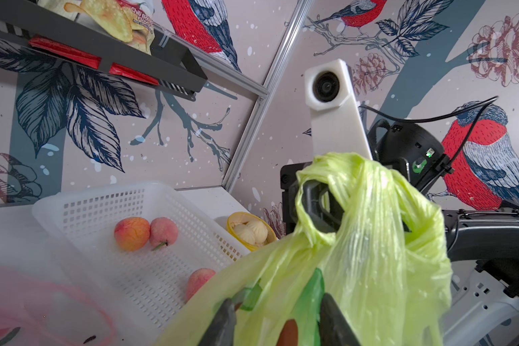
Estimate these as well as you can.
Q: Question for the scene: gripper goes 20 centimetres ahead in its facing direction — is the pink bag near (26, 324) still beyond it?
A: No.
Q: Work out how much the end effector should move sideways and vertically to point at the pink bag near (26, 324).
A: Left by 34.5 centimetres, then down by 22.3 centimetres.
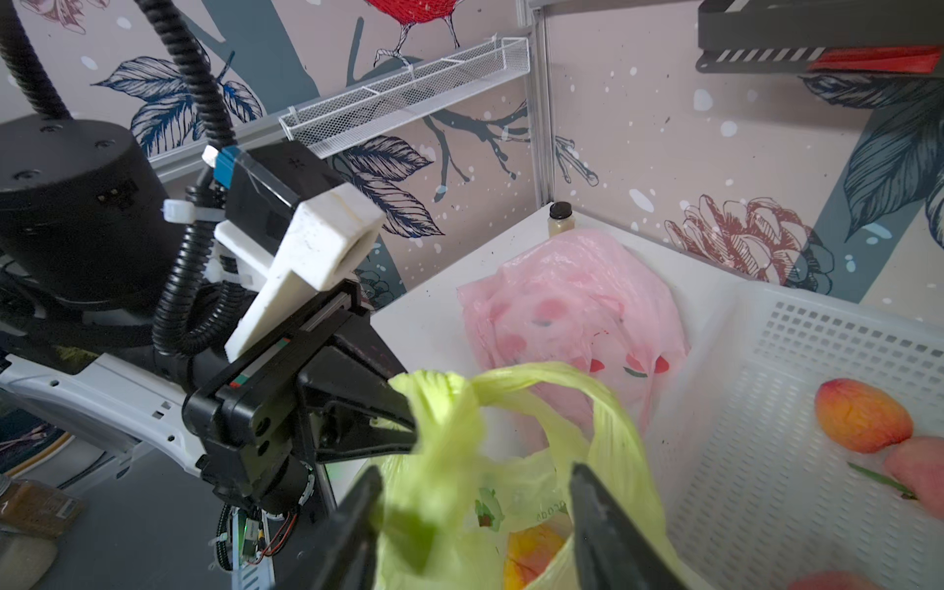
Q: Question for the scene: gripper goes 20 centimetres ahead in its facing direction — is the white basket near (775, 515) still beyond it?
A: No.
Q: Work out how much the end effector should move sideways and vertically to point at the white basket near (775, 515).
A: Right by 30.7 centimetres, then down by 25.5 centimetres.
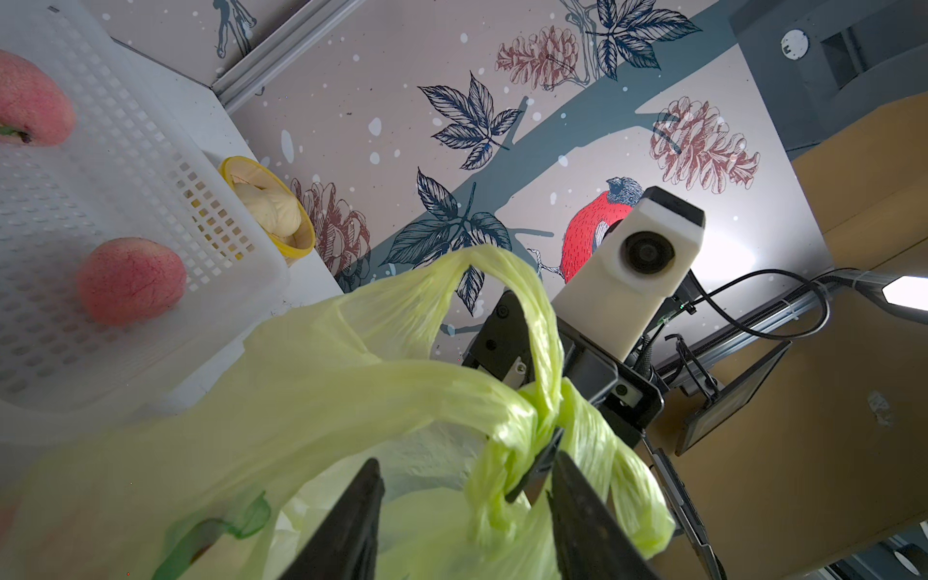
Q: Question for the scene: gripper goes 11 centimetres ahead in its facing direction — is the white basket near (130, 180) still beyond it?
A: Yes.
Q: Work out how much the end effector should move sideways and vertically to point at the white basket.
A: Left by 32.8 centimetres, then up by 2.8 centimetres.
